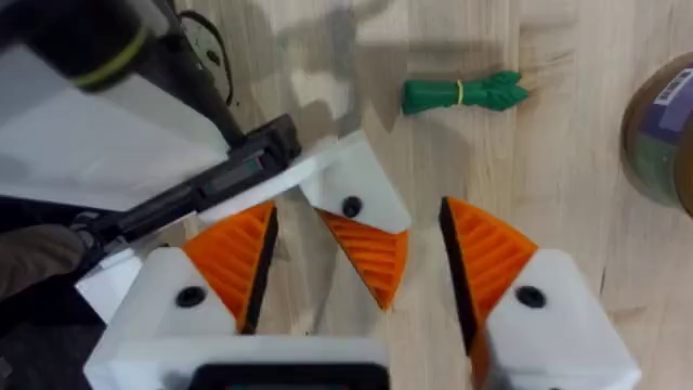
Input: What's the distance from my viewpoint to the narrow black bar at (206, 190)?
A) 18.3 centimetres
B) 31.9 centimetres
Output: A) 18.3 centimetres
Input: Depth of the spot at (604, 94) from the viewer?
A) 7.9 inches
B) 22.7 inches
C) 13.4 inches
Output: C) 13.4 inches
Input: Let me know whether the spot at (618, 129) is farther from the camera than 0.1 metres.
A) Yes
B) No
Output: A) Yes
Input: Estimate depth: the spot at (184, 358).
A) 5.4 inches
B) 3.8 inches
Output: B) 3.8 inches
